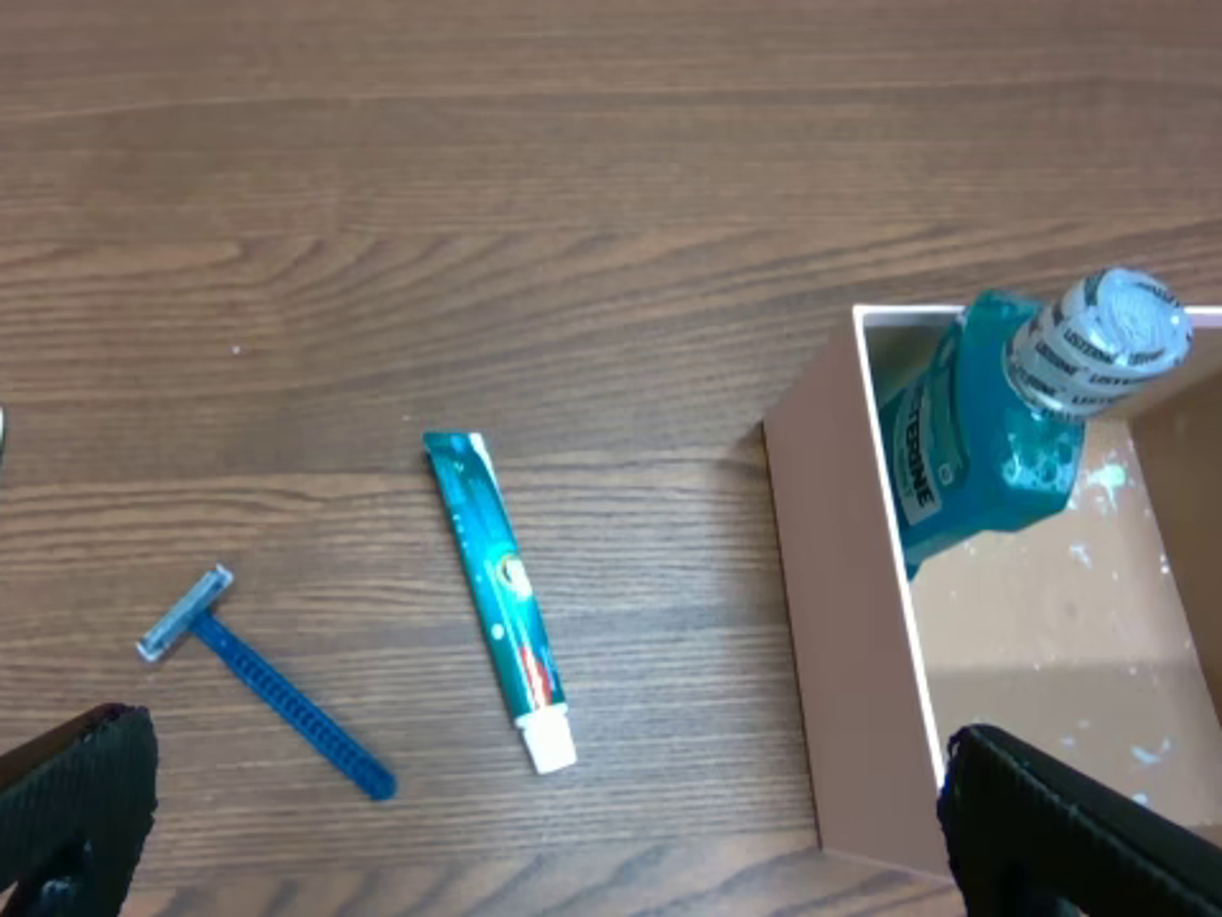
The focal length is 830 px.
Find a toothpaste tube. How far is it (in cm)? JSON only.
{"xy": [505, 602], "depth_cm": 32.8}
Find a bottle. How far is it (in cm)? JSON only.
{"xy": [1037, 365], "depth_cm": 22.9}
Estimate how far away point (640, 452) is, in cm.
37.7
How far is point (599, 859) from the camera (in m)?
0.32
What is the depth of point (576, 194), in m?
0.42
